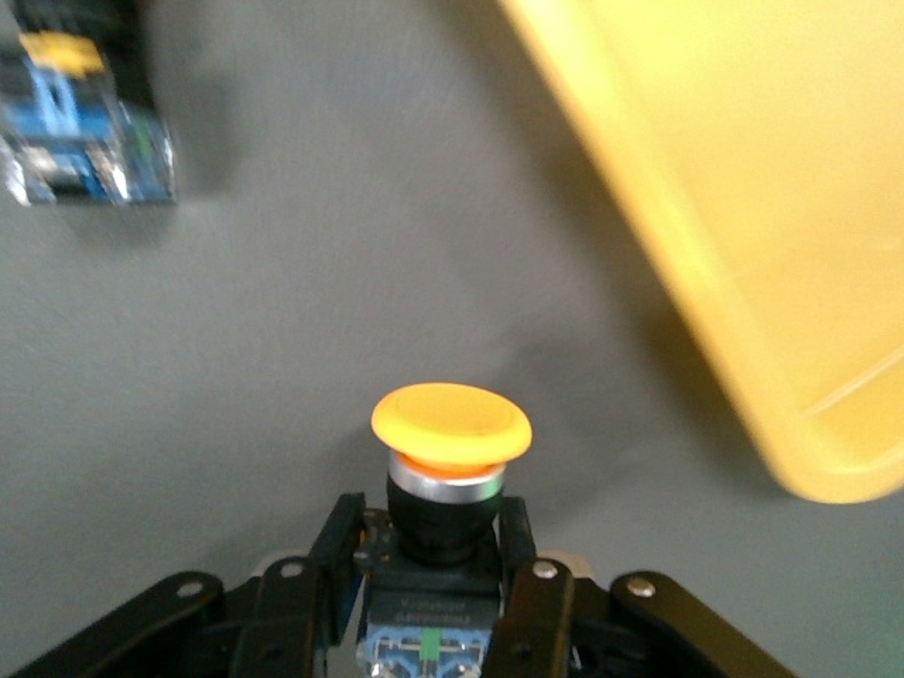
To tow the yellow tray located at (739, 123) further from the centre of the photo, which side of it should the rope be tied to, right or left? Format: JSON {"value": "right"}
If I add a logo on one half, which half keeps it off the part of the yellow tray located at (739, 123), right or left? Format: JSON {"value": "left"}
